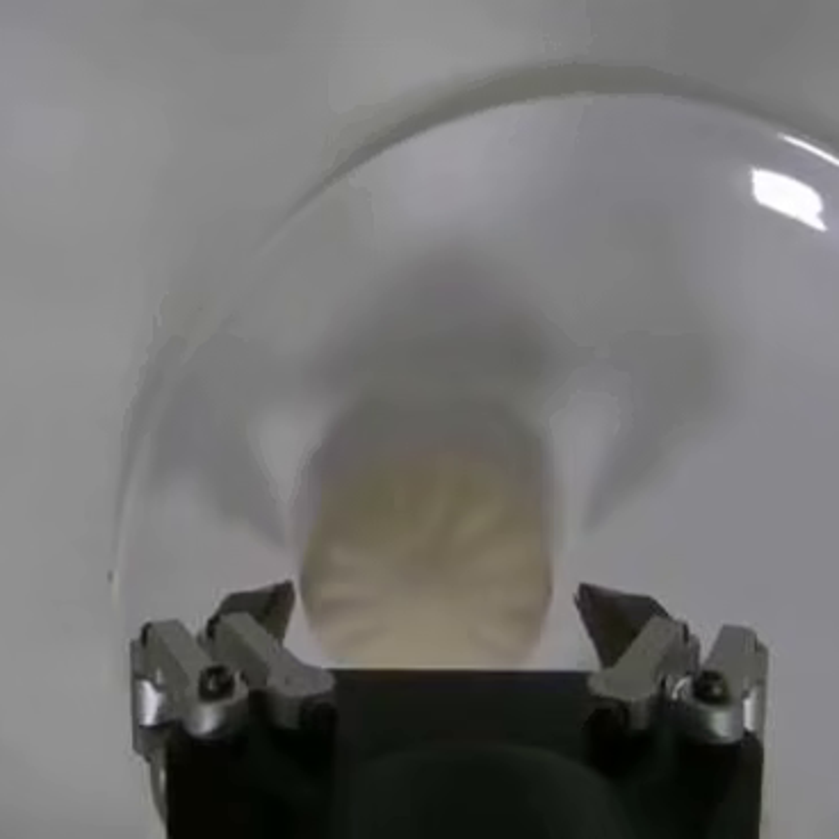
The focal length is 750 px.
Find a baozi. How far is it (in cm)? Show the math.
Location: (425, 536)
Endpoints: (306, 559), (548, 559)
Apparent span = 548 - 306 = 242 px
Physical span: about 8.1 cm
Depth = focal length * physical span / apparent span = 750 * 8.1 / 242 = 25.1 cm
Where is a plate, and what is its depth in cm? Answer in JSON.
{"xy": [803, 409], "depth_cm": 25.9}
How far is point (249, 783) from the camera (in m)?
0.129
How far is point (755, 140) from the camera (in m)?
0.238
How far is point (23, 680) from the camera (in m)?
0.251
